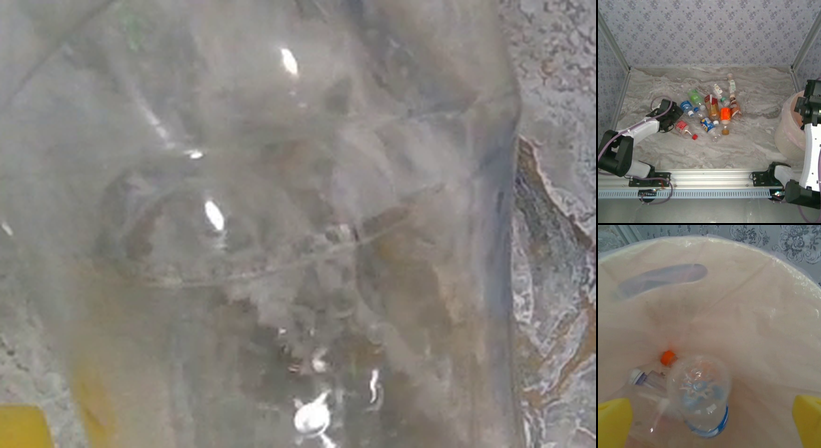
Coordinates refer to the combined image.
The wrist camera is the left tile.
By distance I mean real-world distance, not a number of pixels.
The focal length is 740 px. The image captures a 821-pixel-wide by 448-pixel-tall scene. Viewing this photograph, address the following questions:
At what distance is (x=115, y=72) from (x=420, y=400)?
0.260ft

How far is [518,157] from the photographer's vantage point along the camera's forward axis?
13.8cm

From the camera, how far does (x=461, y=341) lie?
140 millimetres

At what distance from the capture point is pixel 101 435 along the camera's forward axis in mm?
123

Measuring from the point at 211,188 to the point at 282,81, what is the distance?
21 mm

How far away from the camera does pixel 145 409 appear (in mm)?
124

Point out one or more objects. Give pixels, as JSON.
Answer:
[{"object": "clear bottle", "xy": [280, 283]}]

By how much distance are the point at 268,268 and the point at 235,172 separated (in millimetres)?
17

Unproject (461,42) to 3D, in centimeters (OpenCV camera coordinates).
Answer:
(3.0, -3.3, 13.1)

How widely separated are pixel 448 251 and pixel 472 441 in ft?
0.13

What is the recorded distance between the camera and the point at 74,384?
12.1 centimetres

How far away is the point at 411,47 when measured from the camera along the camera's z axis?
0.13 metres

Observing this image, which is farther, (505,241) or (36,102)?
(505,241)

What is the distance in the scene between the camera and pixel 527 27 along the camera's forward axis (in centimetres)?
13.5

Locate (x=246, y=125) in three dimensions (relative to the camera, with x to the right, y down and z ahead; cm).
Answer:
(-0.8, -1.6, 12.2)

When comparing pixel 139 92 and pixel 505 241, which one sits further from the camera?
pixel 505 241

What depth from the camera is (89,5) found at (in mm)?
113
